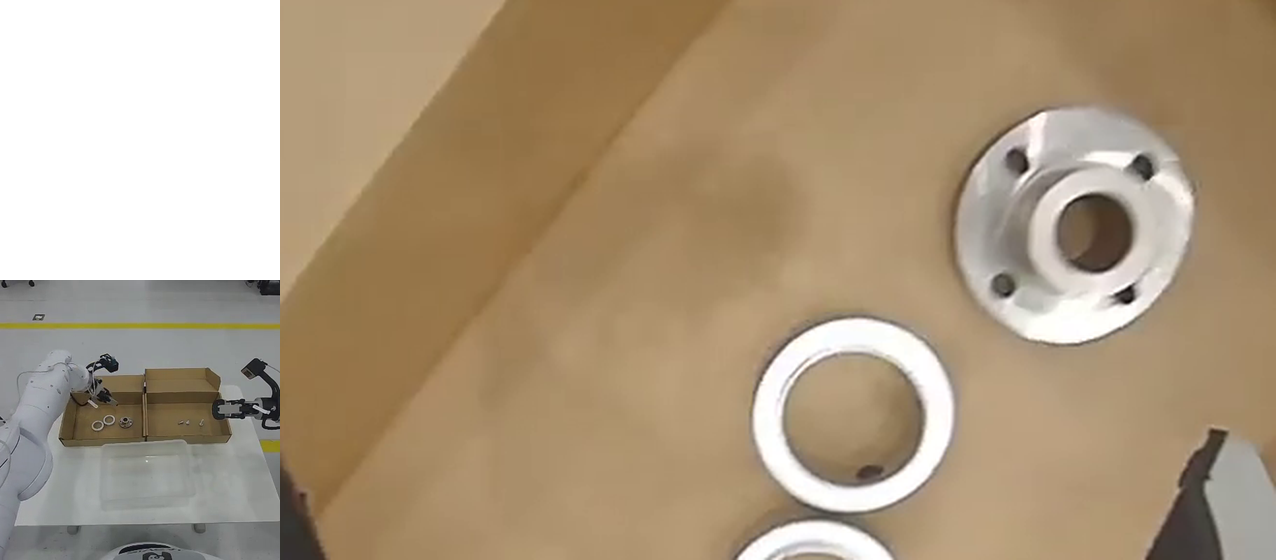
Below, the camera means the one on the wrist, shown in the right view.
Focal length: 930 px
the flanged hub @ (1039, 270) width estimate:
57 millimeters
